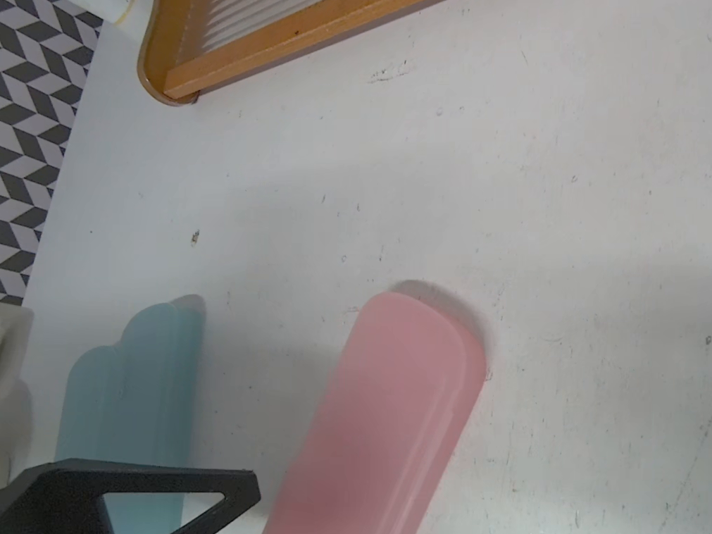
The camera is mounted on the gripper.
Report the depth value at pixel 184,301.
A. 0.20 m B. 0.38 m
B. 0.38 m
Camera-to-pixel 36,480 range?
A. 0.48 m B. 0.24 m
B. 0.24 m
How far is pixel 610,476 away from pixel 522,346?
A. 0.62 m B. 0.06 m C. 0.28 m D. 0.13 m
B. 0.06 m
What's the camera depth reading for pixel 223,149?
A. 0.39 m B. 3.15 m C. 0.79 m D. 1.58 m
A. 0.39 m
